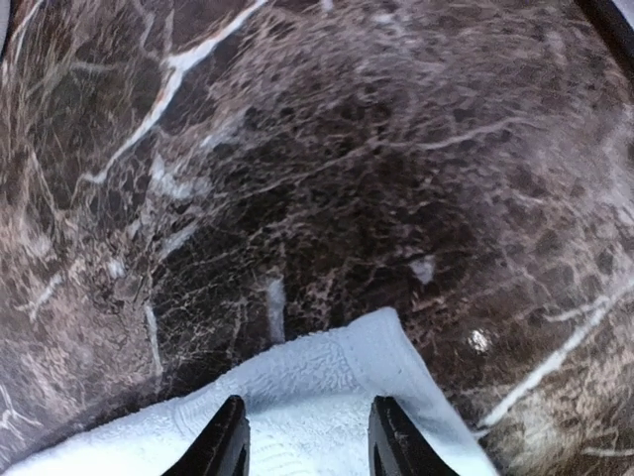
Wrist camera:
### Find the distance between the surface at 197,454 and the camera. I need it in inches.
It's 2.4in away.

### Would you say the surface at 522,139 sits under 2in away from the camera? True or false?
False

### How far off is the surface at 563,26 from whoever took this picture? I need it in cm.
7.3cm.

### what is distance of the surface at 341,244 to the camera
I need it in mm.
Somewhere near 99mm.

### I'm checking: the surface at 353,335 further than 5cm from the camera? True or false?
True

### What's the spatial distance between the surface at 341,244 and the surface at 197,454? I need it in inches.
approx 2.7in

